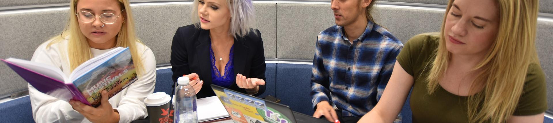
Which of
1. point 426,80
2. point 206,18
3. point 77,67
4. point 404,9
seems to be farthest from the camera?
point 404,9

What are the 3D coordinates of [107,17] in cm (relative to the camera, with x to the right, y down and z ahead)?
(-73, -19, 163)

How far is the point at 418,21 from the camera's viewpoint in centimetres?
219

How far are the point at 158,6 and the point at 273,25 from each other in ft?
2.50

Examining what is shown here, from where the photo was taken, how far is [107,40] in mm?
1719

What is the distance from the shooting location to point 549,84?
170 cm

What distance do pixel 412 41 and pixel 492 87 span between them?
0.32 metres

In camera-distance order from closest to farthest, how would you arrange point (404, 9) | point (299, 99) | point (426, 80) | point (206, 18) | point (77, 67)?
point (77, 67) < point (426, 80) < point (206, 18) < point (404, 9) < point (299, 99)

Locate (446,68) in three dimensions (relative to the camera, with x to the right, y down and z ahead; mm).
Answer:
(593, 26, 1323)

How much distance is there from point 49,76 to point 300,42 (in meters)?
1.79

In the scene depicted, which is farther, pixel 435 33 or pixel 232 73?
pixel 232 73

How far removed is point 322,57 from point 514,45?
3.32ft

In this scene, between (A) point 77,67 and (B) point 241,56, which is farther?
(B) point 241,56

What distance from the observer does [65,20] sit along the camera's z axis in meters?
2.04

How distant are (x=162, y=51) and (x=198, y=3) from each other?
63cm

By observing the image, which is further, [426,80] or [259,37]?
[259,37]

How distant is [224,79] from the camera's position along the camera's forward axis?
6.69ft

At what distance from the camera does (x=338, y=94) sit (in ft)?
6.44

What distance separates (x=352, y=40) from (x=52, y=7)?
1.62m

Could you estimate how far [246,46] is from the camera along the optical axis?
6.78ft

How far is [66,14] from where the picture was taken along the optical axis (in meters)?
2.04

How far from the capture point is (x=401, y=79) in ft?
4.70

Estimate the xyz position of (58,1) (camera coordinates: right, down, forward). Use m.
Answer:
(-1.19, -0.33, 2.08)
